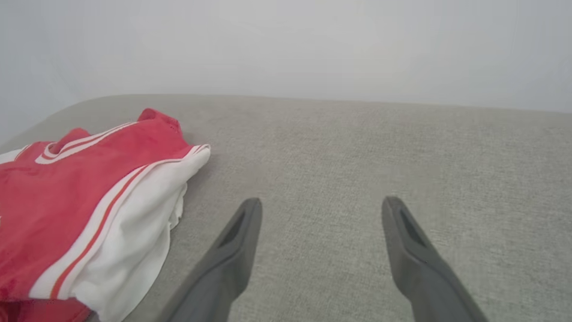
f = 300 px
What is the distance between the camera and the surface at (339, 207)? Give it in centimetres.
Approximately 22.1 cm.
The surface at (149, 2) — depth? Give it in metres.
Approximately 0.578 m.
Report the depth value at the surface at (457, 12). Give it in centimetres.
Approximately 39.0 cm.
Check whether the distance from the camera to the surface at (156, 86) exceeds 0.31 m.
Yes.
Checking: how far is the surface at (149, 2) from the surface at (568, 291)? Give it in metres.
Approximately 0.703 m.
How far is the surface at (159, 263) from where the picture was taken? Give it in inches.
Approximately 8.7 in.
